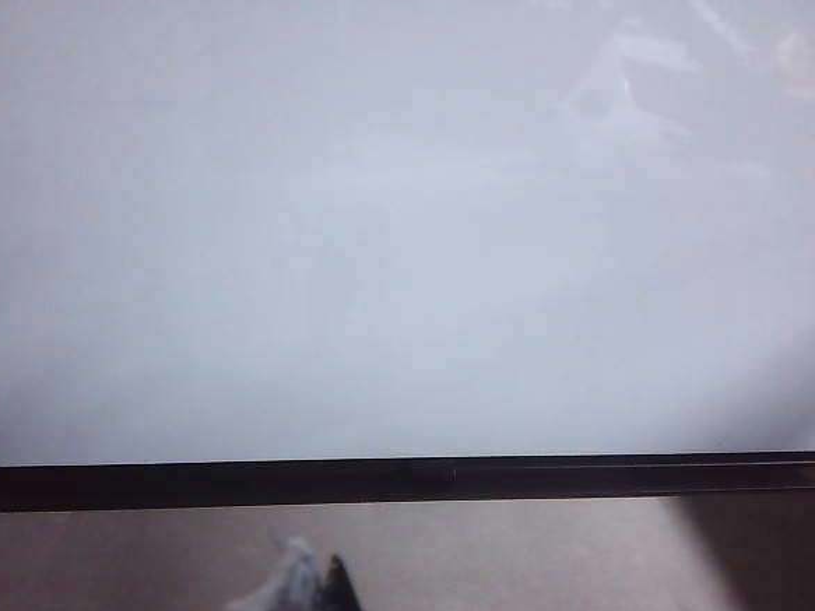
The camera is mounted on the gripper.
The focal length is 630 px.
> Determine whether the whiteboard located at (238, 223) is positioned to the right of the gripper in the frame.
no
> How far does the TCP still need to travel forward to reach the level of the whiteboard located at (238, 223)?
Roughly 0.301 metres ahead of the tips.
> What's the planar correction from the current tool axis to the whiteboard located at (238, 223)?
Move the gripper 0.079 metres left and 0.052 metres down.
